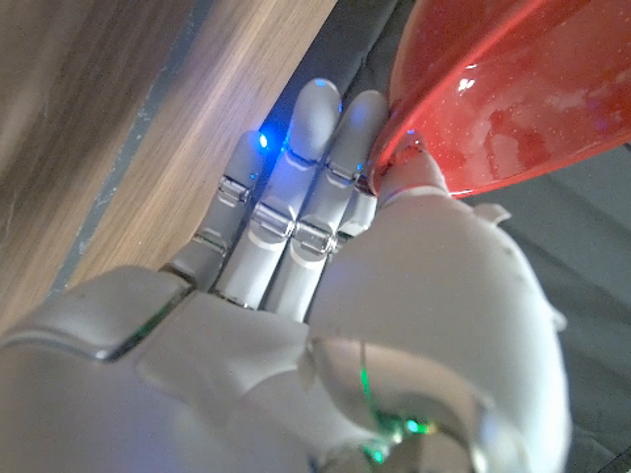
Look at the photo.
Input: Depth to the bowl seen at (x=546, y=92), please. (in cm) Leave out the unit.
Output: 14.5
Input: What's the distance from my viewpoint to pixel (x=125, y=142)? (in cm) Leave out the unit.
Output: 21.1
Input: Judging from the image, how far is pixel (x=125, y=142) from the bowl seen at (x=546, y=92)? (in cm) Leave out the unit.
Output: 25.7
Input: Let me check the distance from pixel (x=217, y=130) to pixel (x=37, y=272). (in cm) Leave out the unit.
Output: 21.2
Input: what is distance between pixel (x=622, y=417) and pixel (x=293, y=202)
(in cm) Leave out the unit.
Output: 74.4
